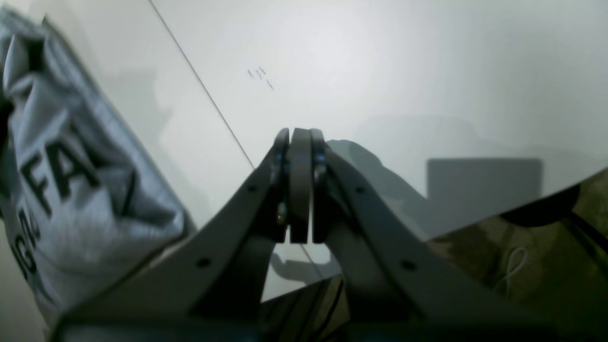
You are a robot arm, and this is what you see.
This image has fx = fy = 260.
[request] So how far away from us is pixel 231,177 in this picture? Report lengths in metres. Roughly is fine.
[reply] 0.16
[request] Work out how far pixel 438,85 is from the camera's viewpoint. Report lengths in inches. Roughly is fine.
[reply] 5
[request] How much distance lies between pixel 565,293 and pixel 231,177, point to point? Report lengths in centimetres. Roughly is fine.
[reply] 104
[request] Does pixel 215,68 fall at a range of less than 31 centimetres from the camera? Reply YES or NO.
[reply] YES.
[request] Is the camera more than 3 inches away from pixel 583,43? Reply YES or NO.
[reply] YES.
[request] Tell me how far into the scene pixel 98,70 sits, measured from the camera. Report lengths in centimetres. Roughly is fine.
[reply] 17
